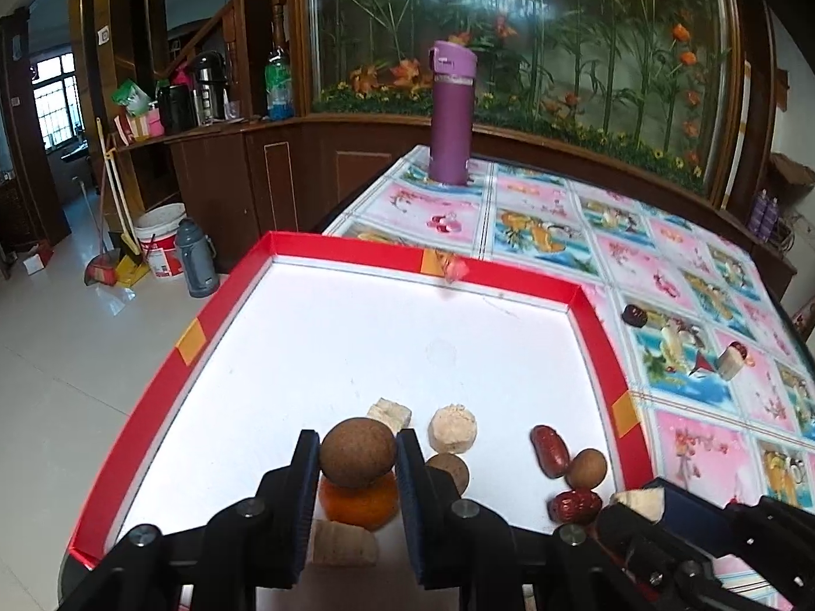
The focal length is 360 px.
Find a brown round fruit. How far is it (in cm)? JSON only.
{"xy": [357, 452], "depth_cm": 10.7}
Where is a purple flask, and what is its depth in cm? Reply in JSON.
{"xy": [453, 63], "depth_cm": 35.3}
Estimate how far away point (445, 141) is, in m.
0.443
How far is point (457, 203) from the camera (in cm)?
42.7
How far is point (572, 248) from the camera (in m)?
0.348
